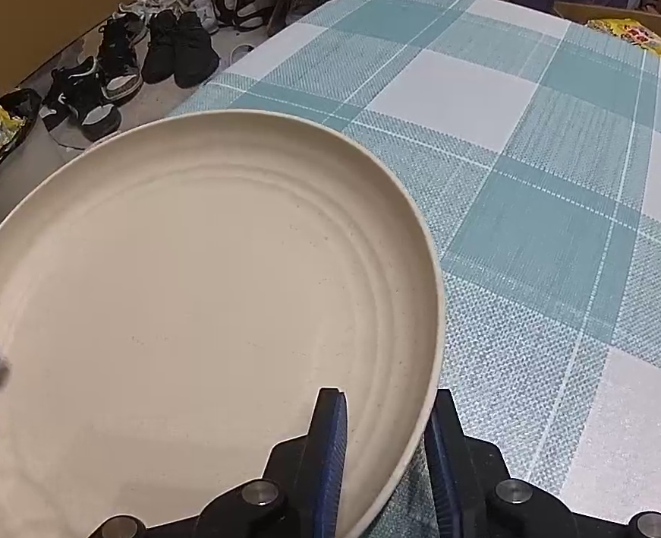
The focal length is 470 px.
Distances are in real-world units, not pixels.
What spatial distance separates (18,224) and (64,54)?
1728 mm

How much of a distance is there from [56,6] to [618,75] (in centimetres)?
185.4

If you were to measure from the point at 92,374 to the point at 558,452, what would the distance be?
167 mm

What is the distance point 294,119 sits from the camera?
184 millimetres

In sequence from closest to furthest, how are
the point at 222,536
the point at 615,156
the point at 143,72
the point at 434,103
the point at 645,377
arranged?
1. the point at 222,536
2. the point at 645,377
3. the point at 615,156
4. the point at 434,103
5. the point at 143,72

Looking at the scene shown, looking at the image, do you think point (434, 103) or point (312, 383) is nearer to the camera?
point (312, 383)

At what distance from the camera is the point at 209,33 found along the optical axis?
1.175 meters

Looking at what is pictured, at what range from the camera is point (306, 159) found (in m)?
0.186

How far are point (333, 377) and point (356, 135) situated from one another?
0.127 m

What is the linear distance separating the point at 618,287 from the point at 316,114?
0.557 ft

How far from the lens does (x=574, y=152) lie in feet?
0.673

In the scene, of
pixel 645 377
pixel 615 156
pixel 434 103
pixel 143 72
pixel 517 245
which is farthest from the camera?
pixel 143 72

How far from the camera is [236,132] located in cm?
19.5

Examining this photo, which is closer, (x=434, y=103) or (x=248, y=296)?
(x=248, y=296)

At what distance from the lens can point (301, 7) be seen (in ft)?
3.685

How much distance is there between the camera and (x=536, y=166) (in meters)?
0.201

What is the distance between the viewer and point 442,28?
0.936 ft

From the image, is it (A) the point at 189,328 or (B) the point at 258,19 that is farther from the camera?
(B) the point at 258,19

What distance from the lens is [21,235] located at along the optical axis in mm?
179

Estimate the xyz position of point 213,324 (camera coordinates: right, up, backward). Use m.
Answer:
(-0.042, -0.019, -0.164)

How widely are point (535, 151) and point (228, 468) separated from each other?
19.3cm

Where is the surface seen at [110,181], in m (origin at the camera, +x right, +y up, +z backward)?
(-0.102, 0.041, -0.196)

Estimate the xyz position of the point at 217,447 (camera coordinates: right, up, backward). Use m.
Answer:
(-0.037, -0.056, -0.139)
